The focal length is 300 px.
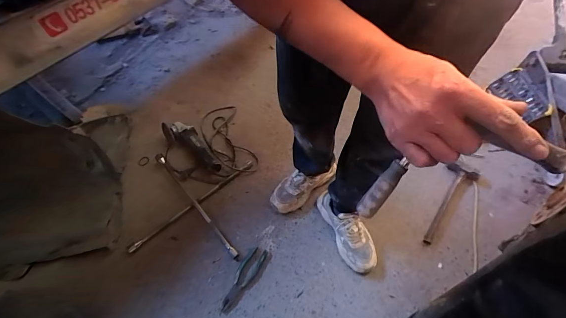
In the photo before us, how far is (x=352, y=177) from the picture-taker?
2.661 ft

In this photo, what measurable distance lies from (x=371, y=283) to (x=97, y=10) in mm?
1140

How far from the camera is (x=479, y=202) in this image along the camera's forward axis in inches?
41.02

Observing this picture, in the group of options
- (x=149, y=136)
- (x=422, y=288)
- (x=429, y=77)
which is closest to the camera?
(x=429, y=77)

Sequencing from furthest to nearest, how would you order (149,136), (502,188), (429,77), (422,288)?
1. (149,136)
2. (502,188)
3. (422,288)
4. (429,77)

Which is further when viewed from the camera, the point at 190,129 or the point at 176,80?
the point at 176,80

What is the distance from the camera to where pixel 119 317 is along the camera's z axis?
869 millimetres

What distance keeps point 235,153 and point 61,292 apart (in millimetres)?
708

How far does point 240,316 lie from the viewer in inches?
34.21

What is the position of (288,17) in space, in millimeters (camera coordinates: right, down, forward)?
(6, -144, 304)

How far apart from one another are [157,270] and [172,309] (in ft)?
0.428

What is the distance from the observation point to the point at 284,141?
1208mm

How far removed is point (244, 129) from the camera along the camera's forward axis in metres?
1.264

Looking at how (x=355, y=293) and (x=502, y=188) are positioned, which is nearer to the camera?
(x=355, y=293)

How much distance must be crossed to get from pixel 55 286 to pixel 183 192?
46.6cm

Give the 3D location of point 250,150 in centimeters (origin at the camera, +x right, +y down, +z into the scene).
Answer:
(-13.2, -3.4, 120.4)

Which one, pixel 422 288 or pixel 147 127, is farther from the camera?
pixel 147 127

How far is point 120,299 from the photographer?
88.8cm

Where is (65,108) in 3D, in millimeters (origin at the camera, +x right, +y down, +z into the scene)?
(-879, -203, 1228)

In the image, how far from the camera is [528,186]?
42.30 inches

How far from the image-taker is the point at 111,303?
87.5cm

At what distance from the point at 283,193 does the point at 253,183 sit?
0.150m

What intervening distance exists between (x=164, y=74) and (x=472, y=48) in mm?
1307
